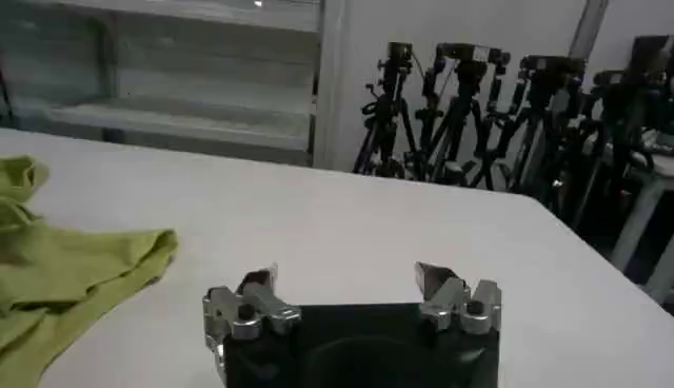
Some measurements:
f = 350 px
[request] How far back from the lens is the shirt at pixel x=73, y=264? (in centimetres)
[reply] about 34.8 cm
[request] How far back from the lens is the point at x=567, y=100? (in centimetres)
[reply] about 114.5 cm
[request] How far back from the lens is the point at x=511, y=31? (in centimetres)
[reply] about 152.2 cm
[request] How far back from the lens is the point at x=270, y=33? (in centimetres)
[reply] about 137.1 cm
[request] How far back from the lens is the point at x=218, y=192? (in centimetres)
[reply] about 55.2 cm
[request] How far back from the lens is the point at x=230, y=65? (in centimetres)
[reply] about 142.6 cm
